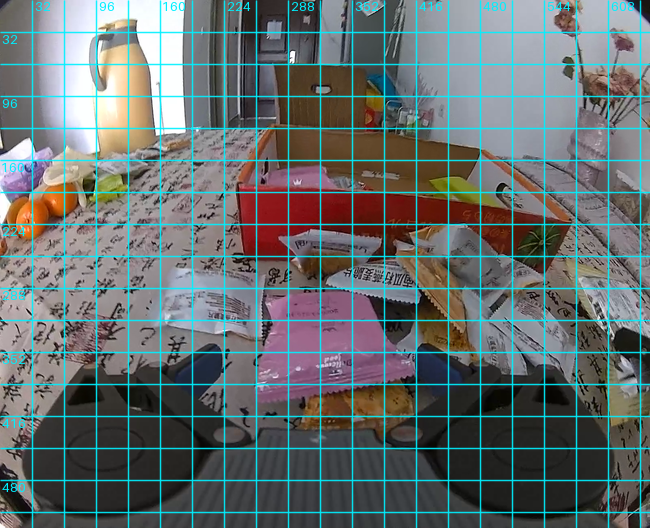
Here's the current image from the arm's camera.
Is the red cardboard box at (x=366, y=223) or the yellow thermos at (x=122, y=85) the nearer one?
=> It looks like the red cardboard box is nearer.
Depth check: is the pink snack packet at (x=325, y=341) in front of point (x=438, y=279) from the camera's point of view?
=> yes
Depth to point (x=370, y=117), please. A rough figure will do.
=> 179 centimetres, roughly.
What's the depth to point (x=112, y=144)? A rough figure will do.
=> 49 centimetres.
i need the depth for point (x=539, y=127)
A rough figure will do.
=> It's about 85 centimetres away.
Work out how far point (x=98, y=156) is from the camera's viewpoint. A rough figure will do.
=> Point (x=98, y=156) sits about 42 centimetres away.
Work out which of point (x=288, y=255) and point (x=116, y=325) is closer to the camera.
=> I'd say point (x=116, y=325).
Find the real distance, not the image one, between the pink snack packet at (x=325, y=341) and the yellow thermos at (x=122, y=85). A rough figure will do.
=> Best guess: 63 centimetres.
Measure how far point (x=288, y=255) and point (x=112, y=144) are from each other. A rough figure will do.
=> Close to 53 centimetres.
